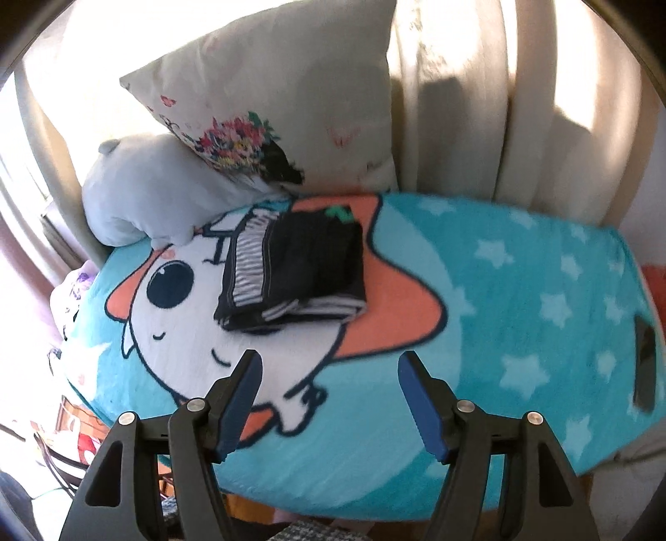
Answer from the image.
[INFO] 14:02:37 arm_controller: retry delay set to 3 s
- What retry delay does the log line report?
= The log line reports a retry delay of 3 s.
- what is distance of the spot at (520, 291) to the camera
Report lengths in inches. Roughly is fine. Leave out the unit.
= 10
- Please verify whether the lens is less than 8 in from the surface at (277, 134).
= nope
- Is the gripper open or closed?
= It's open.
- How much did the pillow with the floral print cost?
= The photo can't show what the pillow cost.
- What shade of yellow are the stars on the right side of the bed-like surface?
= They're pale blue, not yellow.
